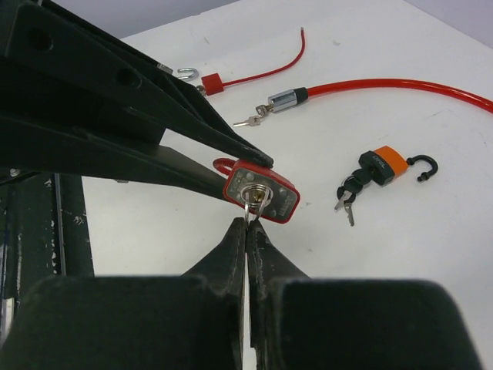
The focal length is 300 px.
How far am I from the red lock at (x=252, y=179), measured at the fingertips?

About 29 mm.

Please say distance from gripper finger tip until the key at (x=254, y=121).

About 334 mm.

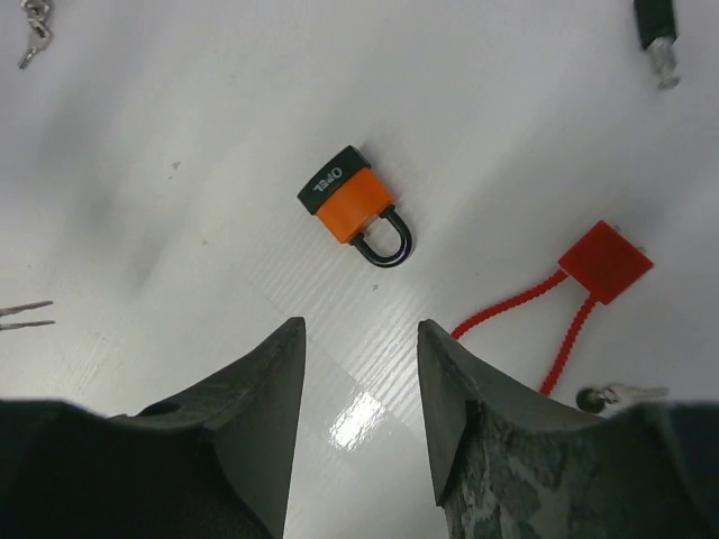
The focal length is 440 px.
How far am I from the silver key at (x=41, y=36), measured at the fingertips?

About 384 mm.

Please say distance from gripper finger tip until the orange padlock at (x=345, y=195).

About 125 mm.

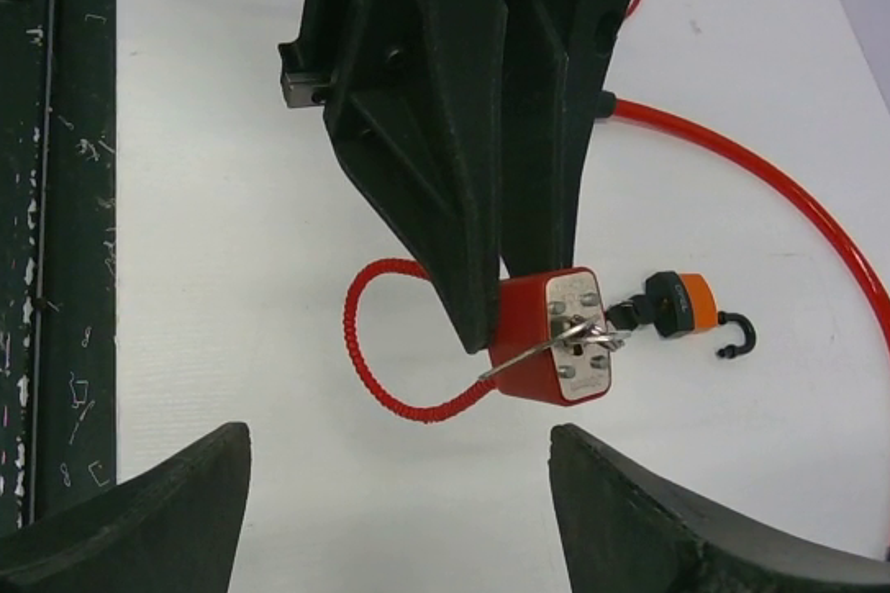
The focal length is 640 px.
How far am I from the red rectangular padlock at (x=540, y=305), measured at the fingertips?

About 47 mm.

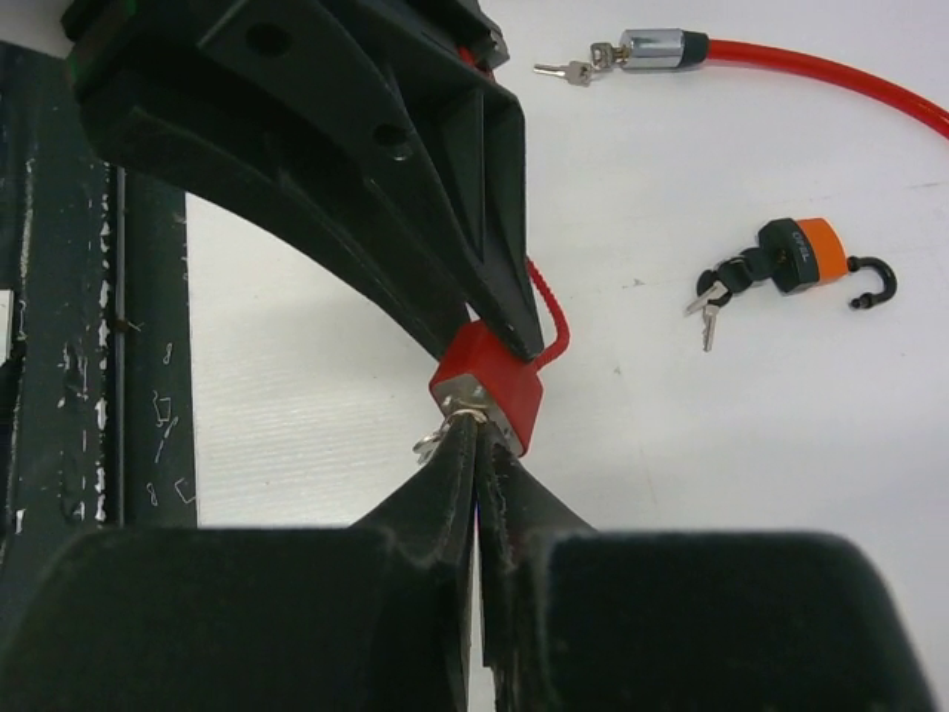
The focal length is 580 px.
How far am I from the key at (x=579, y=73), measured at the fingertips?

About 347 mm.

